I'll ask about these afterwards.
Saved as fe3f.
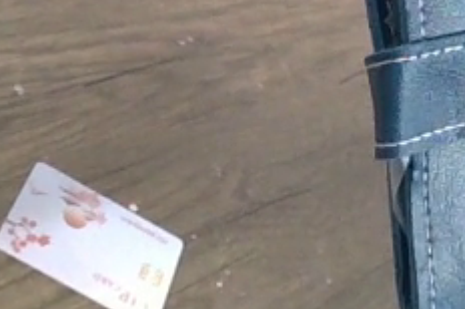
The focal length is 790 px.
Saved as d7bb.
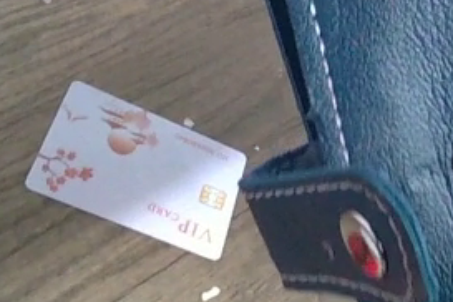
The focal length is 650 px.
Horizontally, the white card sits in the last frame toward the left.
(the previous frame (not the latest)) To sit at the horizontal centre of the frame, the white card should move right.
